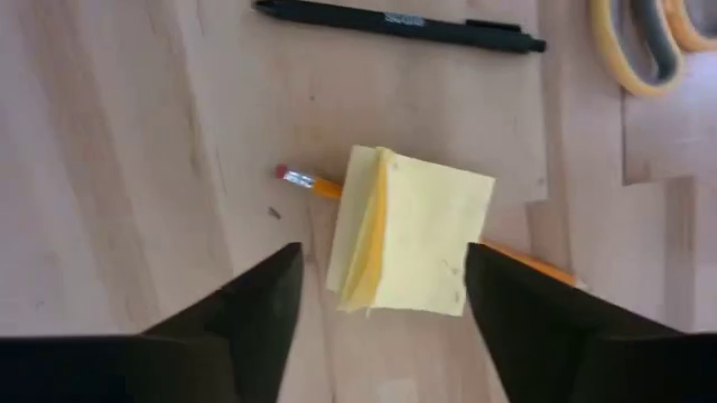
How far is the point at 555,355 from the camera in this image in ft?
0.218

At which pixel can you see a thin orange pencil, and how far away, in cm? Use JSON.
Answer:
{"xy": [305, 180], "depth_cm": 18.6}

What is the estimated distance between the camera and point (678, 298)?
0.217 m

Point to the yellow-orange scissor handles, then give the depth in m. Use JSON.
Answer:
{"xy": [642, 45], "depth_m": 0.189}

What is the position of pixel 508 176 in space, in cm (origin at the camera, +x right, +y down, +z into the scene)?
(8.2, -1.2, 19.7)

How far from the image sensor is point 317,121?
185mm

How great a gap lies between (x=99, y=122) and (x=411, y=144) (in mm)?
156

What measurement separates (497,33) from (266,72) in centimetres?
11.6

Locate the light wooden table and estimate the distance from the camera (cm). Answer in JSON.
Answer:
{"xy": [133, 157], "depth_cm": 18.2}

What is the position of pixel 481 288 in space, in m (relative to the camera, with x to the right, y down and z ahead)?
(0.032, 0.023, 0.093)

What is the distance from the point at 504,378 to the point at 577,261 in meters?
0.155

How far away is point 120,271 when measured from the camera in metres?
0.191

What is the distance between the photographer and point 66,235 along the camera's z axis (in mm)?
186

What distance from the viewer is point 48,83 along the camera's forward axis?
174 mm

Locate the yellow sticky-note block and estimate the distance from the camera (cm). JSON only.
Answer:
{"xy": [413, 228], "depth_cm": 17.6}

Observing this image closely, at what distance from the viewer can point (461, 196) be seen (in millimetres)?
185

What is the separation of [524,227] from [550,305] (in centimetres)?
14.5

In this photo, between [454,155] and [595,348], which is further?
[454,155]

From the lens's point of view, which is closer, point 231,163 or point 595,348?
point 595,348

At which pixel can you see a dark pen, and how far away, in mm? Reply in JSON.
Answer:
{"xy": [399, 26], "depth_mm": 173}

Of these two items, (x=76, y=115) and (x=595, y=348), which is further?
(x=76, y=115)

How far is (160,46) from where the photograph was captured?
174 mm
